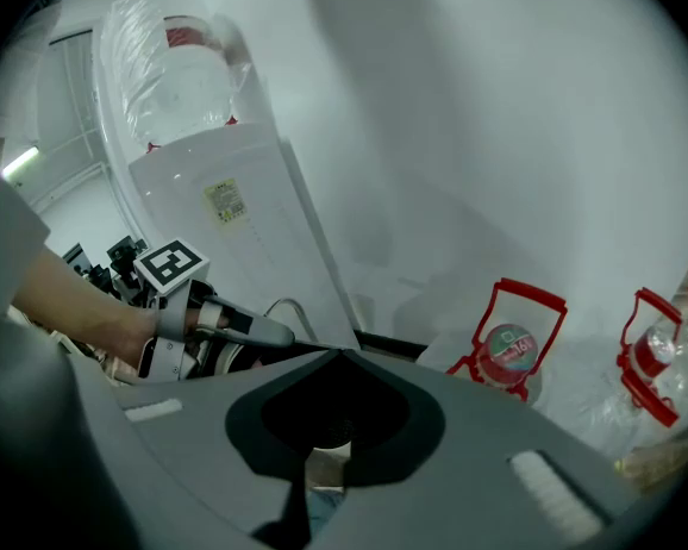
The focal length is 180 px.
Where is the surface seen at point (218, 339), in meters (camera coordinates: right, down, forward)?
(-0.130, 0.069, 0.162)

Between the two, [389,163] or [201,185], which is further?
[389,163]

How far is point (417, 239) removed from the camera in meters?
0.345

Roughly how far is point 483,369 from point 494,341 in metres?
0.035

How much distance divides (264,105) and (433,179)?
387mm

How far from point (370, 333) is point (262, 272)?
1.606ft

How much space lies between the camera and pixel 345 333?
23.99 inches

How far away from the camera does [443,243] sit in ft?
1.053

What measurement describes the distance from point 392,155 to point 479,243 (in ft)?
0.735

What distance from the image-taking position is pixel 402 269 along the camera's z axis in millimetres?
412

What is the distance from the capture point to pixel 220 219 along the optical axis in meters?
0.257

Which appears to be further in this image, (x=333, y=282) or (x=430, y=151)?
(x=333, y=282)

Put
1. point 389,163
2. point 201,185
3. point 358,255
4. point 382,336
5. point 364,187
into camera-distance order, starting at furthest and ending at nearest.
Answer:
point 382,336 → point 358,255 → point 364,187 → point 389,163 → point 201,185

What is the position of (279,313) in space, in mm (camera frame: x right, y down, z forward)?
(-143, 86, 384)

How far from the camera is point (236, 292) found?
0.984 ft

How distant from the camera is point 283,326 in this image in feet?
0.645

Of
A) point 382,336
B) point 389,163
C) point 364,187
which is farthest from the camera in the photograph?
point 382,336

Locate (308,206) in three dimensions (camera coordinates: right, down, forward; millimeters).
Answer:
(-84, -162, 405)

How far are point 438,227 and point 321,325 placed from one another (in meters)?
0.387

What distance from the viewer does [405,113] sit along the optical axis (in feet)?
0.685

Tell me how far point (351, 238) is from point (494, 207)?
0.301 m

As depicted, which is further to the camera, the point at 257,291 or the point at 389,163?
the point at 257,291

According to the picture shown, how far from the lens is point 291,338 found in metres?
0.198
